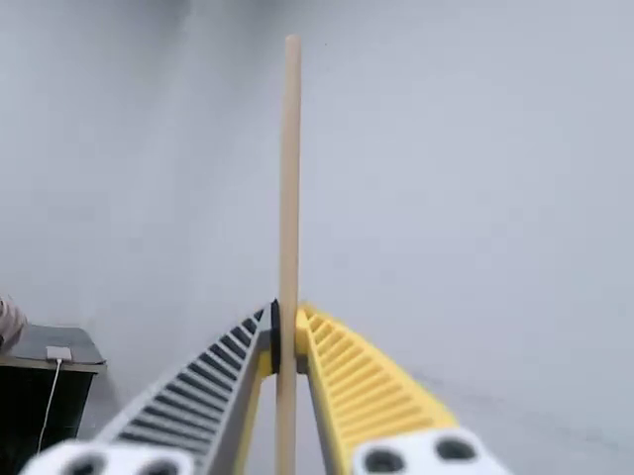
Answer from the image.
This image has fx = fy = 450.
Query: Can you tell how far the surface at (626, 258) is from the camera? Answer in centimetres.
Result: 55.6cm
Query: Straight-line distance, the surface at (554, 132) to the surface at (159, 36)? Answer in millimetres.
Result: 1344mm
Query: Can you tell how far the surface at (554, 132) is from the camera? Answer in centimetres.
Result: 65.9cm
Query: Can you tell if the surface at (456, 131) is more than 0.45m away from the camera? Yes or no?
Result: yes
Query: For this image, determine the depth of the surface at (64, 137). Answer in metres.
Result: 1.420m
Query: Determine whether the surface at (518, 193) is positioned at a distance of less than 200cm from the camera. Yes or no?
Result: yes
